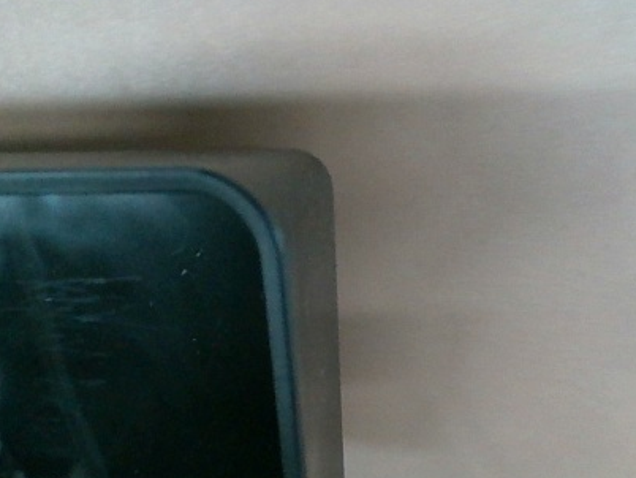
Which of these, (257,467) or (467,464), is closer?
(257,467)

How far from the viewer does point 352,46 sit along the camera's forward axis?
0.683 feet

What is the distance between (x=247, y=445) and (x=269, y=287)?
12.6cm

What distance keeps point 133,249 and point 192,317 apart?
2.8 cm

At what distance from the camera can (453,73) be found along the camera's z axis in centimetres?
20.3

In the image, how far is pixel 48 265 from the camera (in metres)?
0.20

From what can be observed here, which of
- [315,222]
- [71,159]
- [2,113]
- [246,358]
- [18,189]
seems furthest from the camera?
[2,113]

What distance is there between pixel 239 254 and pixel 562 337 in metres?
0.12

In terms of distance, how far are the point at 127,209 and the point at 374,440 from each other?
0.14m

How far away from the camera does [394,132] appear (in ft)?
0.70

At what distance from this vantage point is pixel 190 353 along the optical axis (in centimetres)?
20.5

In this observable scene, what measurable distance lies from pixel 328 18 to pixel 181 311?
4.21 inches

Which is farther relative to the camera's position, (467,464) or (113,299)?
(467,464)

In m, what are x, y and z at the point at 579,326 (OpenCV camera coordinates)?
(0.096, 0.032, 0.217)

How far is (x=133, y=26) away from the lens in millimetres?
221

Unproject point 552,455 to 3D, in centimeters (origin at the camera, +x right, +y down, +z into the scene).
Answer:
(9.6, 8.8, 23.7)

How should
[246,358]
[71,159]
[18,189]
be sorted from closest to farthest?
[18,189], [71,159], [246,358]

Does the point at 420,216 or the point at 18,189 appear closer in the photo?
the point at 18,189

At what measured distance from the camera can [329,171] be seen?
0.22m

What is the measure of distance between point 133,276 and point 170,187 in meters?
0.10

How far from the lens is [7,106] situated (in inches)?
9.50

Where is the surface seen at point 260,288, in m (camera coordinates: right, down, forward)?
(-0.018, 0.016, 0.196)

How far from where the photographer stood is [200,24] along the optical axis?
21.7 centimetres
